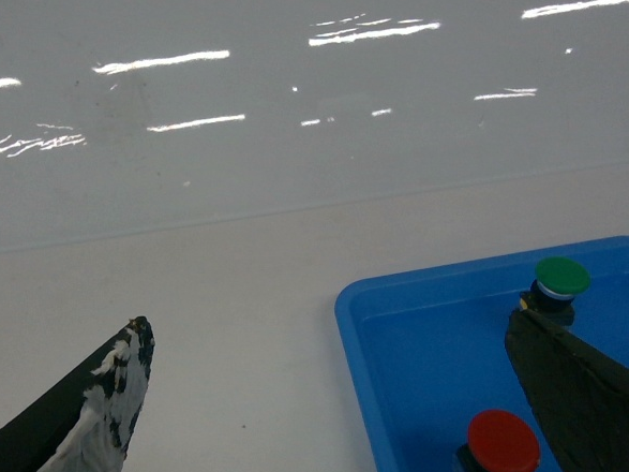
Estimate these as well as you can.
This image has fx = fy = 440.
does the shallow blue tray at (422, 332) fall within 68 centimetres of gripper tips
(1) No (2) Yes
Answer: (2) Yes
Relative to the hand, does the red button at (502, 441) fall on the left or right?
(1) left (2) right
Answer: (2) right
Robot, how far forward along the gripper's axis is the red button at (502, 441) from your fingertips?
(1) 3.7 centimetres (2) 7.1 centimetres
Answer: (2) 7.1 centimetres
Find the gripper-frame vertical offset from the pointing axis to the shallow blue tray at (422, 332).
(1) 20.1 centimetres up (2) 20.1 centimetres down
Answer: (2) 20.1 centimetres down
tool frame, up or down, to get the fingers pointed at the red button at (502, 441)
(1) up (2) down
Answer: (2) down
